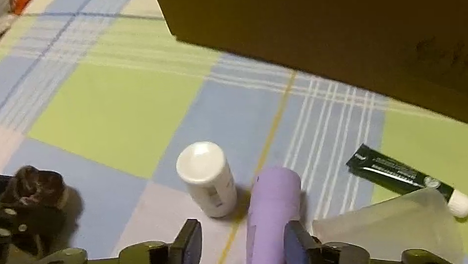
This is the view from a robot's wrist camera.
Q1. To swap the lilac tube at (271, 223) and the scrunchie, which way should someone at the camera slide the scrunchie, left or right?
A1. Right.

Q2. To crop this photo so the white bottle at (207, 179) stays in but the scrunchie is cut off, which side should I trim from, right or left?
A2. Left.

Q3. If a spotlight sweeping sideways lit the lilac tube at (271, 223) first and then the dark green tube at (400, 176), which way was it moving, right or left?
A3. Right.

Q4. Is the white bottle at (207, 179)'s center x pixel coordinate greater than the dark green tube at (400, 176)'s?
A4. No.

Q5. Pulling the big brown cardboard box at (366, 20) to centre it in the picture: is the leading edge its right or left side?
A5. Left.

